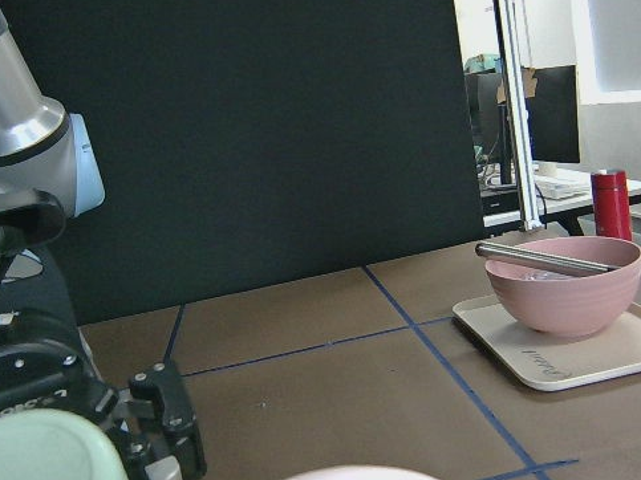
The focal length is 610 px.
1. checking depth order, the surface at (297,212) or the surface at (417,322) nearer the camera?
the surface at (417,322)
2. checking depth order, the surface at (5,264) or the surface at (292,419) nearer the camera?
the surface at (5,264)
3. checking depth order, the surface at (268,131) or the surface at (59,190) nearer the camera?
the surface at (59,190)
